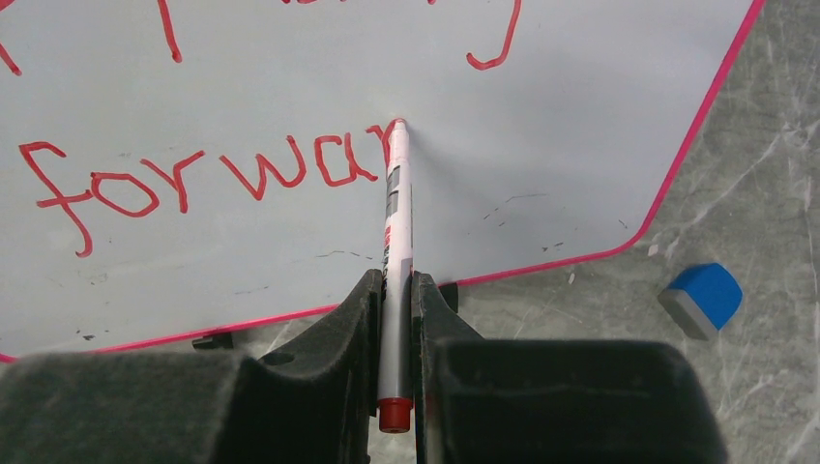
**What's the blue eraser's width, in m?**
Best guess: 0.055 m.

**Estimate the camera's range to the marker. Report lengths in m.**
Depth: 0.105 m.

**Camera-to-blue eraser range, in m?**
Estimated at 0.316 m.

